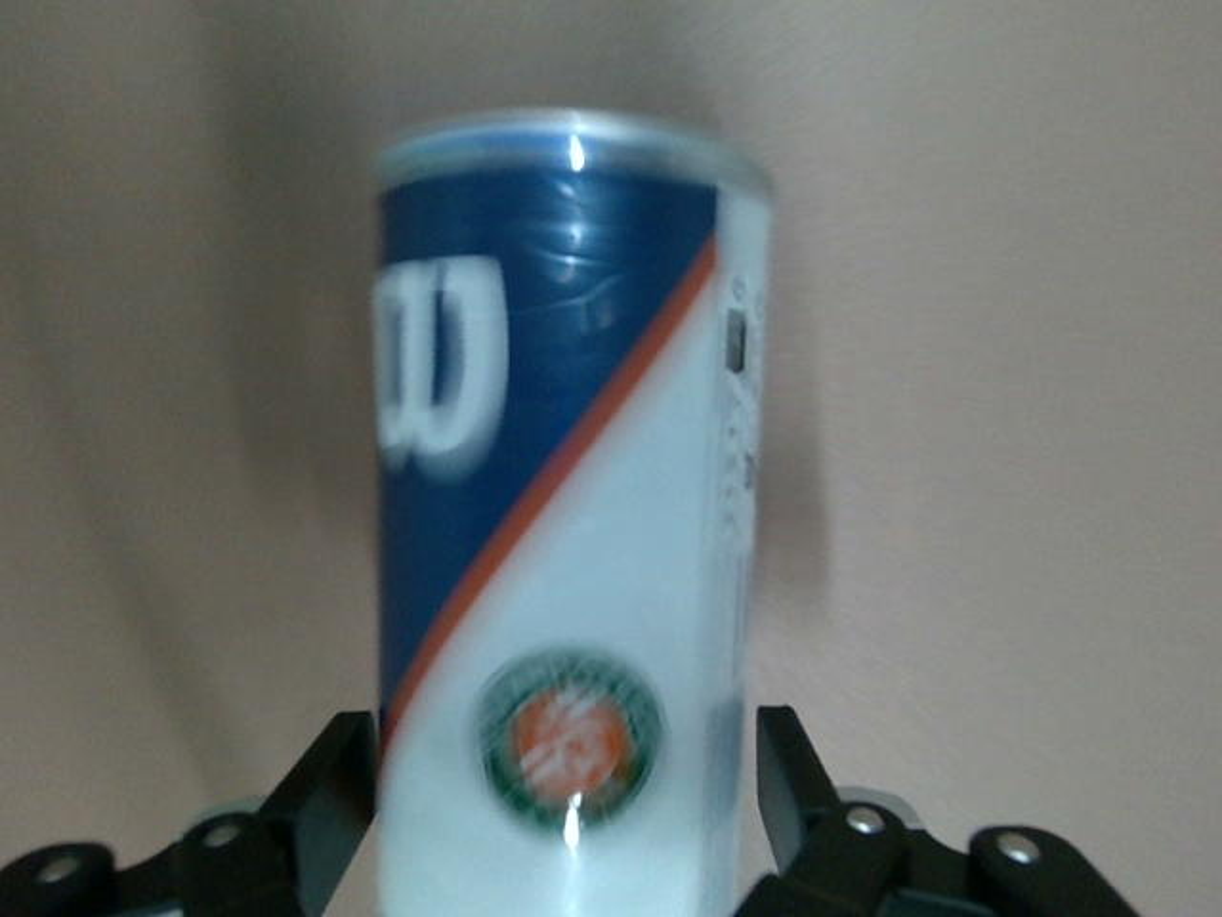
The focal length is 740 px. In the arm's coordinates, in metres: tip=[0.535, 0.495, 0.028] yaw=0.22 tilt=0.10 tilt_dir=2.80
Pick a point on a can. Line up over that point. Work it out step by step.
Can: at (569, 287)
Where the gripper would land: (567, 730)
Error right in the image ≈ 0.009 m
Error up in the image ≈ 0.088 m
Image right, in the arm's axes = (cos(yaw), sin(yaw)) = (cos(0.22), sin(0.22)) = (0.976, 0.218)
Image up, in the arm's axes = (-sin(yaw), cos(yaw)) = (-0.218, 0.976)
Move = error right * image right + error up * image up = 0.009 * (0.976, 0.218) + 0.088 * (-0.218, 0.976) = (-0.010, 0.088) m
New position = tip + move = (0.535, 0.495) + (-0.010, 0.088) = (0.525, 0.583) m
Distance to move = sqrt((-0.010)^2 + 0.088^2) = 0.089 m
Lined up already (within 0.02 m)? 0.089 >= 0.02, so no
